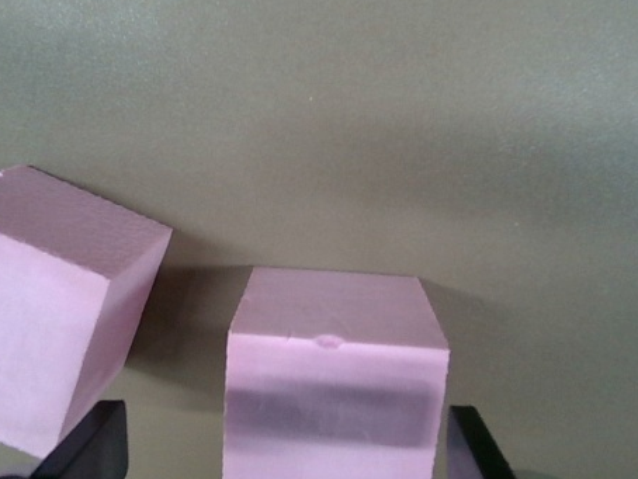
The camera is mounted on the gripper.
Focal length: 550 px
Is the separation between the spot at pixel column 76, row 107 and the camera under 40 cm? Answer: Yes.
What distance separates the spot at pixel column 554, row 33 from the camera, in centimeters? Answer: 18.2 cm.
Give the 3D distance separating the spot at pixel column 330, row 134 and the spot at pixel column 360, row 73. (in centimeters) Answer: 2.3 cm.
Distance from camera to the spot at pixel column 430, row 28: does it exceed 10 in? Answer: No.
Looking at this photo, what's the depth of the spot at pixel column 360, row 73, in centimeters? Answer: 18.7 cm.
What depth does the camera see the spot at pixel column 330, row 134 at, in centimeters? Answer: 19.3 cm.
